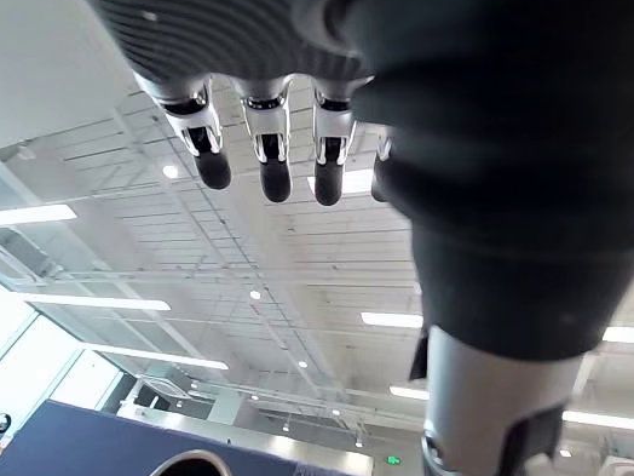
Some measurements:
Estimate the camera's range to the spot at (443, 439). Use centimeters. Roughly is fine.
7 cm
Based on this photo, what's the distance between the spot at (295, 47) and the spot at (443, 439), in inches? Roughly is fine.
3 in
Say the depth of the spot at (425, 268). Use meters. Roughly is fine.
0.06 m
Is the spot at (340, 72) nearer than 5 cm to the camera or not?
no
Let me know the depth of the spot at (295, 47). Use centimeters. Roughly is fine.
6 cm
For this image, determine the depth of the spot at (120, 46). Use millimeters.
63 mm
